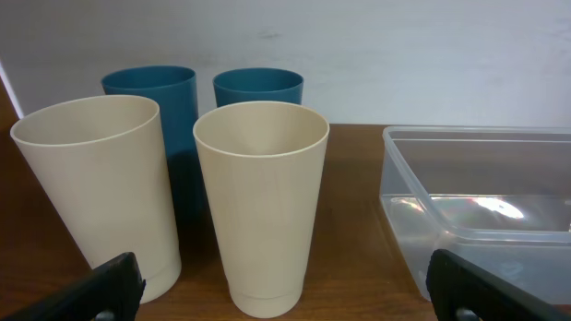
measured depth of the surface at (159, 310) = 10 inches.
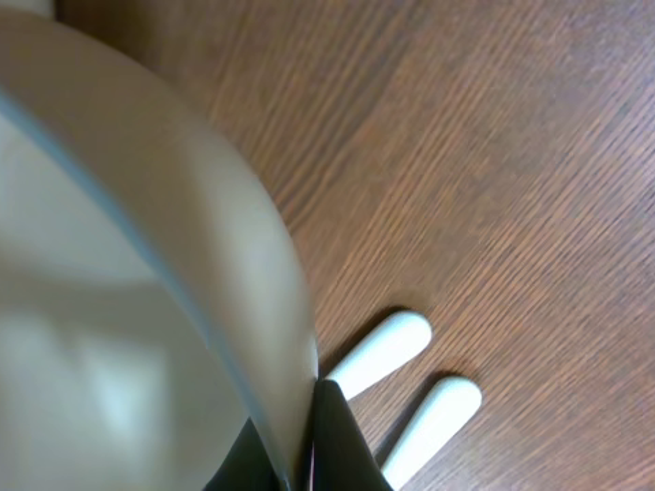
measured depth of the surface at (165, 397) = 5 inches.
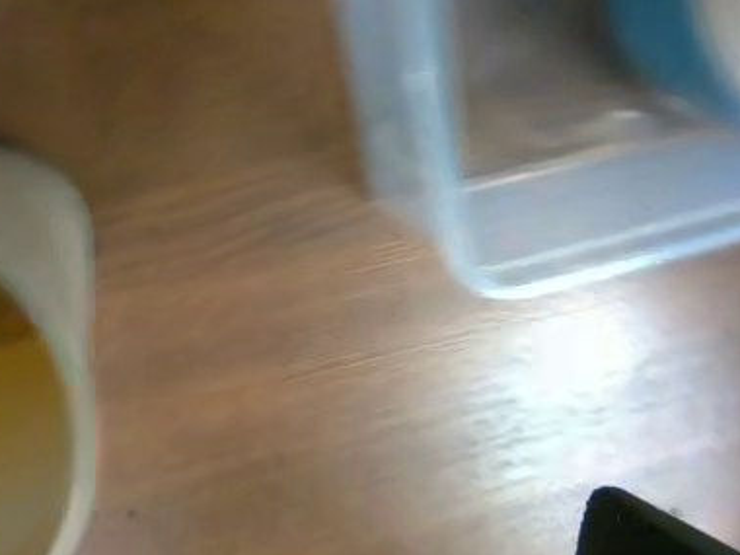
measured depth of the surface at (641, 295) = 14 inches.
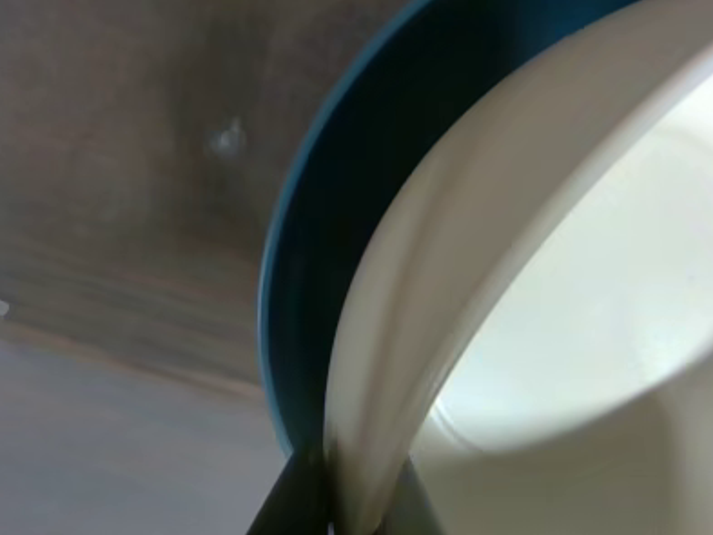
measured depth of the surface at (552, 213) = 3 inches.
